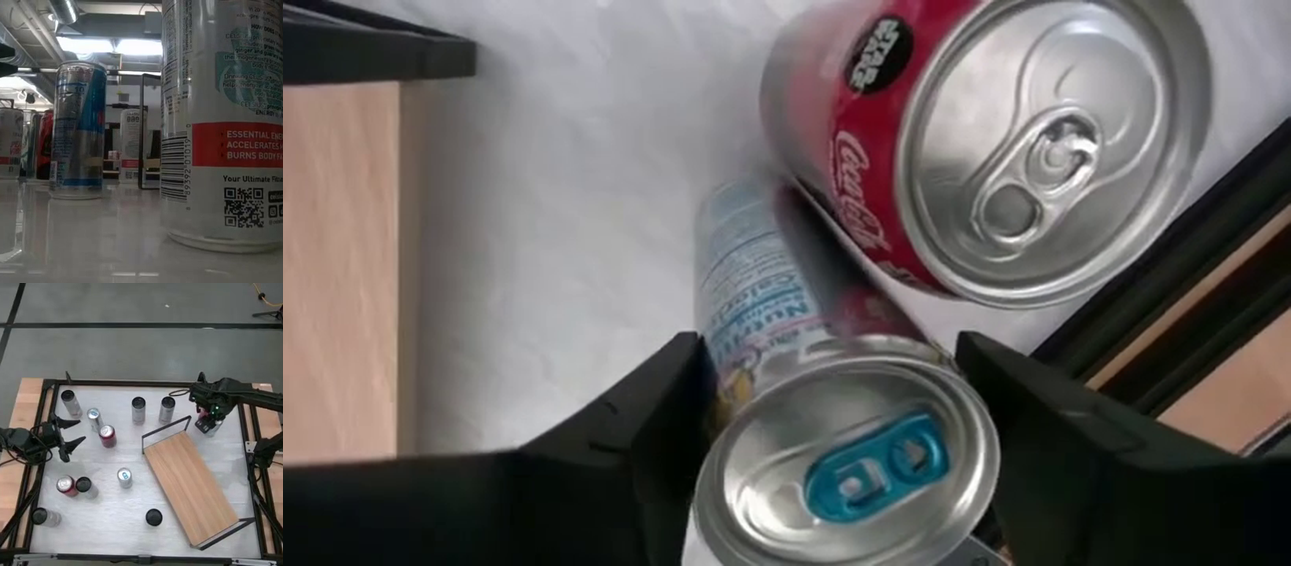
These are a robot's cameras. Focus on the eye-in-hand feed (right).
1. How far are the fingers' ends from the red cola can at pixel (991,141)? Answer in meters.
0.055 m in a straight line.
